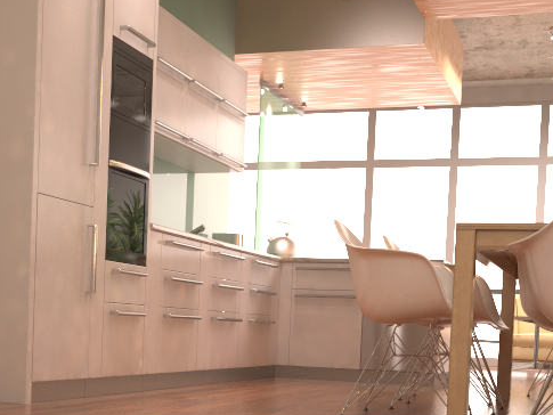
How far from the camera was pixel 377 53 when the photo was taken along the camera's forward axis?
849cm

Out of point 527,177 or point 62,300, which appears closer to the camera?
point 62,300

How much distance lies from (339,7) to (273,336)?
9.09 ft

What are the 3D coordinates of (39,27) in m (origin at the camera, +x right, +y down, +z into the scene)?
(-1.00, -0.74, 4.37)

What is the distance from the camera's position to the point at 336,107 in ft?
34.5

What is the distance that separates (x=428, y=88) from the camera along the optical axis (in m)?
9.61

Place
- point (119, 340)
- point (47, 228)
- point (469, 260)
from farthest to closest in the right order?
point (119, 340) → point (47, 228) → point (469, 260)

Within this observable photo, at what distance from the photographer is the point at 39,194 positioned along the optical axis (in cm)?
432

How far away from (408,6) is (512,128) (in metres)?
4.43

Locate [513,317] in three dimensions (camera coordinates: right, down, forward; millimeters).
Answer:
(1372, 638, 5874)

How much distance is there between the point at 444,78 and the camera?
9225 millimetres

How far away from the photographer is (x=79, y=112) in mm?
4672

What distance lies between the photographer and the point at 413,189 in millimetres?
12545

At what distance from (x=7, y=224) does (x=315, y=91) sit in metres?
5.90

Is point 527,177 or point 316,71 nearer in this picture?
point 316,71

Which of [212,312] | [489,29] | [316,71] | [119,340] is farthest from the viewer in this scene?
[489,29]

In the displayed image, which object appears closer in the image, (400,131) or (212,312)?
(212,312)

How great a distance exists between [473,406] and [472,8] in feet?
12.0

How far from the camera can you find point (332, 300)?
292 inches

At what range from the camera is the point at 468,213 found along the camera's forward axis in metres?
12.3

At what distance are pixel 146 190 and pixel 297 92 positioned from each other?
4.78 meters

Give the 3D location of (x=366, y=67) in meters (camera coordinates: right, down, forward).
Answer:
(0.76, -1.17, 8.96)

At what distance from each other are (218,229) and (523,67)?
511cm
